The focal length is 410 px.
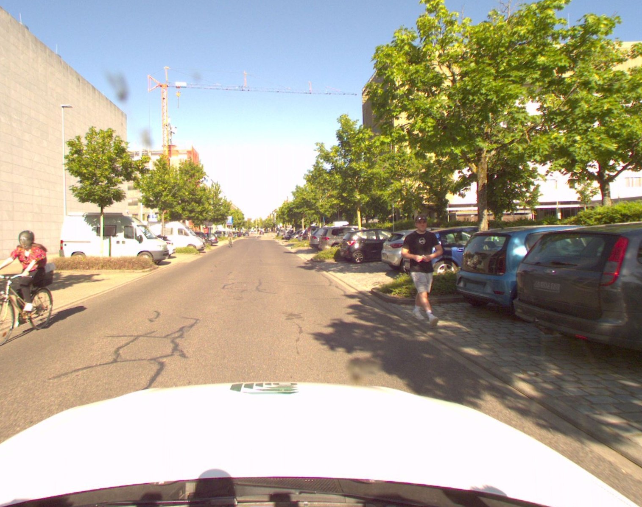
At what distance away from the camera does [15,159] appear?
23289 mm

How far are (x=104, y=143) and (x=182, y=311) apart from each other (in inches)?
506

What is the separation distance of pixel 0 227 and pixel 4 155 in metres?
4.41

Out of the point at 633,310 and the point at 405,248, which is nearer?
the point at 633,310

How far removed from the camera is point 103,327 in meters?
6.49

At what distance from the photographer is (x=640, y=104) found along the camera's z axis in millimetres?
17809

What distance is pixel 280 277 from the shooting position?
13.2 metres

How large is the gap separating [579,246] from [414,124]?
5.13m

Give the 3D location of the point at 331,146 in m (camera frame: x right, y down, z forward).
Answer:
(0.39, -5.59, 21.77)

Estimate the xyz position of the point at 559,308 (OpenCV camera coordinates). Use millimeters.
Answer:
(2565, 586, 5082)

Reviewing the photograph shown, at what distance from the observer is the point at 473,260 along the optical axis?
7736 mm

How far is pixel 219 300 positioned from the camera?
8976 mm

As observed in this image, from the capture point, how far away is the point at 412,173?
34848 mm

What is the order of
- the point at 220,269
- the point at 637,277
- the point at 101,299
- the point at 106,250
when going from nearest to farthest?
the point at 637,277 → the point at 101,299 → the point at 220,269 → the point at 106,250

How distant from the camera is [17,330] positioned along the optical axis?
18.7 ft

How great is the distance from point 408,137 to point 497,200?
1661cm

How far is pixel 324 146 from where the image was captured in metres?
20.8

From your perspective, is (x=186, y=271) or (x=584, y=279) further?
(x=186, y=271)

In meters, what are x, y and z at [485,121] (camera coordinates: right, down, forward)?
(3.36, -2.77, 9.14)

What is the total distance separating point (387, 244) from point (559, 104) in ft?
21.0

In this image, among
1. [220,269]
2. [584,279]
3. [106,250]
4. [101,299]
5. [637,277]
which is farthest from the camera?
[106,250]

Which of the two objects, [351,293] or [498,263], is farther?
[351,293]

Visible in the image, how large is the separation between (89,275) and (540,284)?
584 inches
